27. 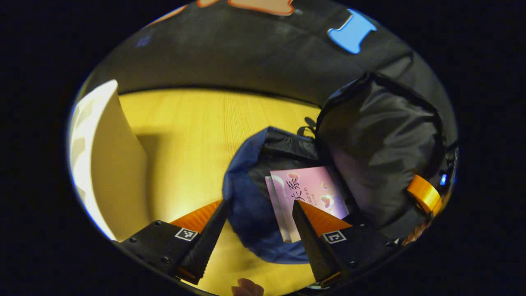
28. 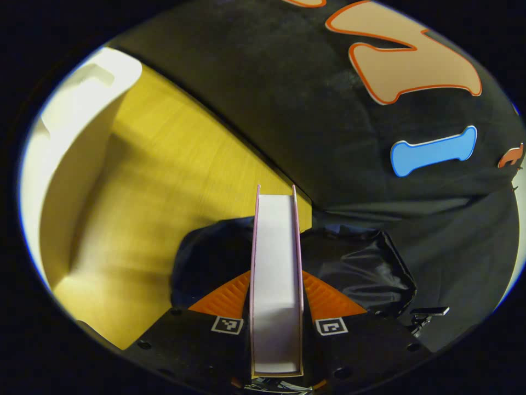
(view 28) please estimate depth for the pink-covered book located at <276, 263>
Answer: Roughly 4.3 in
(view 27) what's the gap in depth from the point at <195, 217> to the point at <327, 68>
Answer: Roughly 8.4 in
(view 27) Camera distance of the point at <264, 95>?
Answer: Roughly 17.6 in
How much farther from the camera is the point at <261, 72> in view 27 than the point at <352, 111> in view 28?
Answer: 2.0 in
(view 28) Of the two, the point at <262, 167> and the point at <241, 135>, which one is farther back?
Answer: The point at <262, 167>
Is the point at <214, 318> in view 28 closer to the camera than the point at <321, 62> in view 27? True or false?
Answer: True
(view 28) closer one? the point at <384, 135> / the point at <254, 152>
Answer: The point at <384, 135>
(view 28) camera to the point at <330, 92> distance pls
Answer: Roughly 9.2 in
